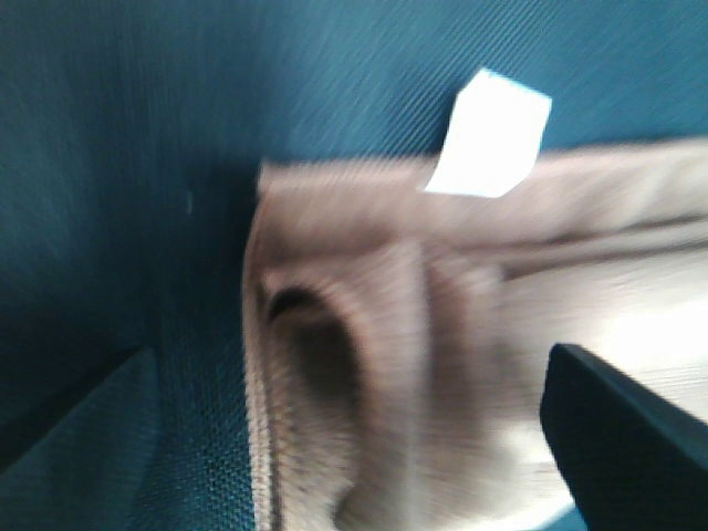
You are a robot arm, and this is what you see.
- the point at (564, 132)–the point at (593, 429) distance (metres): 0.098
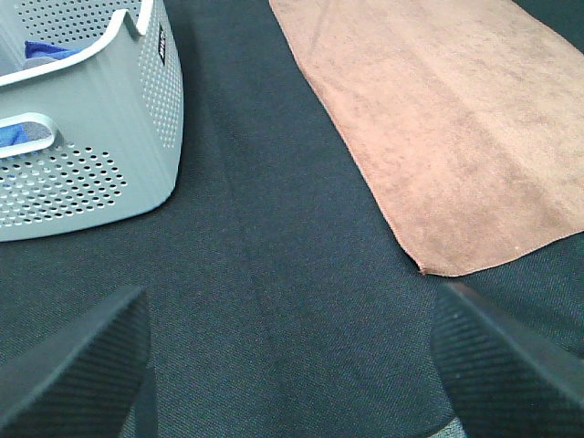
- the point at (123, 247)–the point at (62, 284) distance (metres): 0.063
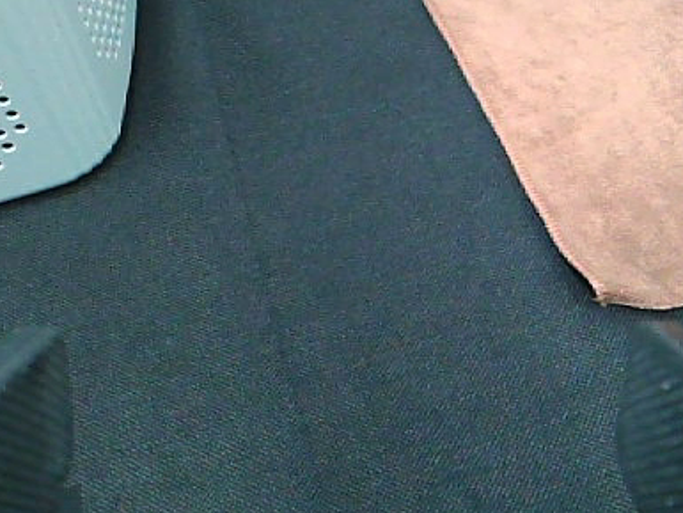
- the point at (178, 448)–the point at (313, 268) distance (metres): 0.102
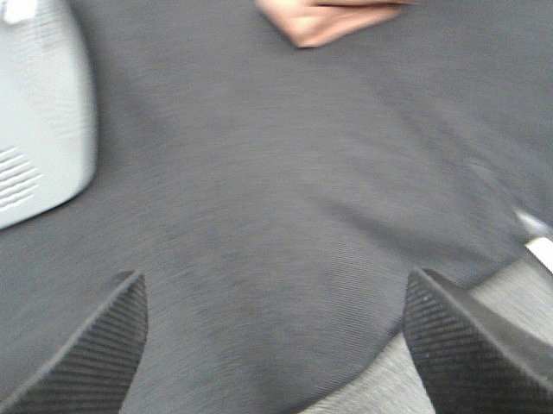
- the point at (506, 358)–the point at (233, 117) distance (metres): 0.440
